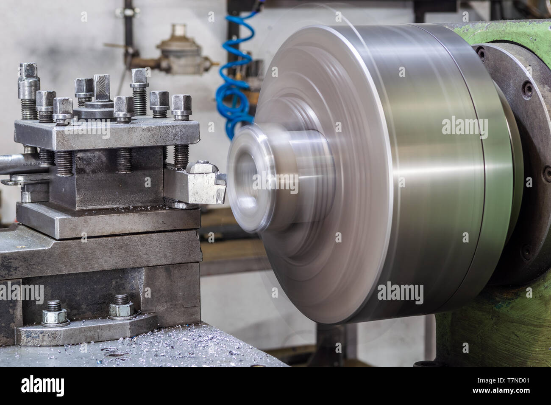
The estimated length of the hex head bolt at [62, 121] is 6 centimetres.
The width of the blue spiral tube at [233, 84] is 4 centimetres.
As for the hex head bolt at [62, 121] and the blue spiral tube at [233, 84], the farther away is the blue spiral tube.
